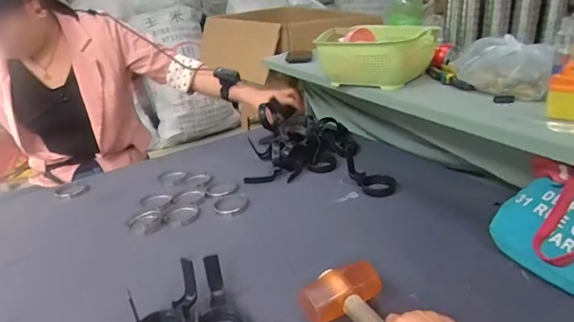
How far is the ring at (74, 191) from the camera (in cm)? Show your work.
Edge pixels: (55, 194), (89, 185)
True size ≈ 8.6 cm
Apparent size = sqrt((89 - 55)^2 + (194 - 185)^2) = 35 px
Focal length ≈ 430 px
Distance = focal length * true size / apparent size = 430 * 8.6 / 35 = 105.7 cm
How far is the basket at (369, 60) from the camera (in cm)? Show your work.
Edge pixels: (314, 43), (438, 43)
True size ≈ 28.1 cm
Apparent size = 438 - 314 = 124 px
Distance = focal length * true size / apparent size = 430 * 28.1 / 124 = 97.4 cm
